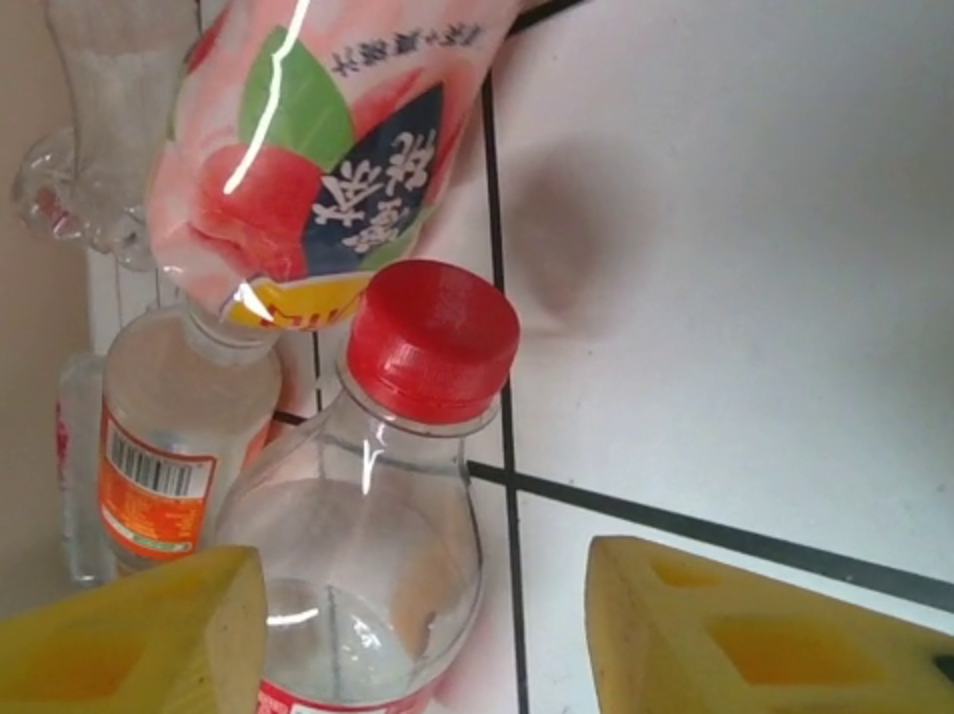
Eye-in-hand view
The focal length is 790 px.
- Seen in this image, does the pink-labelled bottle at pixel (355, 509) lie right or left of the gripper?
- left
- Which vertical direction in the frame gets the red cap at pixel (435, 333) over to the pink-labelled bottle?
- down
